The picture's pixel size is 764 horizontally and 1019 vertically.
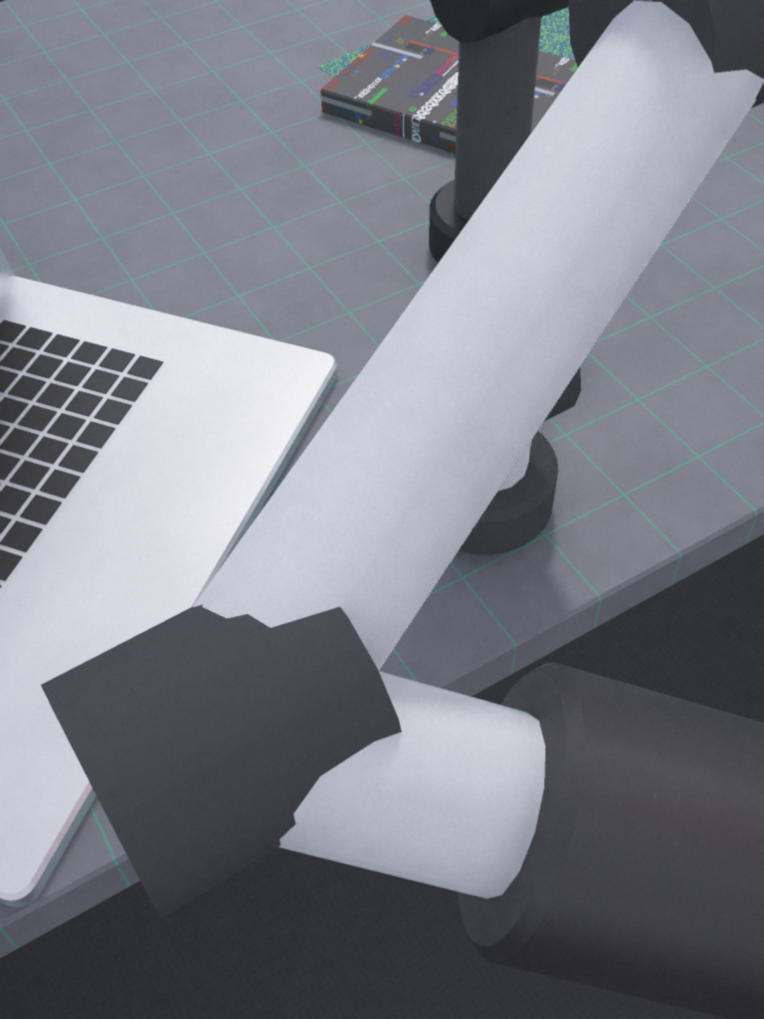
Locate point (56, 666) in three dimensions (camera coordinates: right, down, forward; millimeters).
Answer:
(-154, 74, 515)

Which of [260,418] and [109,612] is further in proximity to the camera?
[260,418]

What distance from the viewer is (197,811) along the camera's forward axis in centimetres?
22.0

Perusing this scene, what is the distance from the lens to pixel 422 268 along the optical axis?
2.335 ft

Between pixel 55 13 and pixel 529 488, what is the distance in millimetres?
675

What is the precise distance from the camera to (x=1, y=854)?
45.7 centimetres

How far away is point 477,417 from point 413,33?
2.334ft

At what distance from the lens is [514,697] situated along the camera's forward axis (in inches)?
10.98

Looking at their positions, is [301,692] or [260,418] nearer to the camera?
[301,692]

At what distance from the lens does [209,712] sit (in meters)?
0.223

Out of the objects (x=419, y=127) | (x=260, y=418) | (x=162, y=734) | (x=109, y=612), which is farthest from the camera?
(x=419, y=127)

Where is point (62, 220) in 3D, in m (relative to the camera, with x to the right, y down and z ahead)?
(-0.221, -0.200, 0.754)

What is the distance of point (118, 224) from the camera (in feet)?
2.458

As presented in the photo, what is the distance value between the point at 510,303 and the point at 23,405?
43.7 centimetres

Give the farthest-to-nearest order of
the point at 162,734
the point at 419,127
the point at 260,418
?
1. the point at 419,127
2. the point at 260,418
3. the point at 162,734

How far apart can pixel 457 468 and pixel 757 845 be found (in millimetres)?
105

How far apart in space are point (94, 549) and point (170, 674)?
0.346m

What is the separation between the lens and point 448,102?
2.624 ft

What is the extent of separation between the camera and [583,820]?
22.9cm

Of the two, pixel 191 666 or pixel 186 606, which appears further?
pixel 186 606

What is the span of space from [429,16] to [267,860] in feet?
3.180

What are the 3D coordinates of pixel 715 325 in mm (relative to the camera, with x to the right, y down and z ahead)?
(205, -113, 670)

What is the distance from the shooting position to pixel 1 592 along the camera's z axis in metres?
0.542
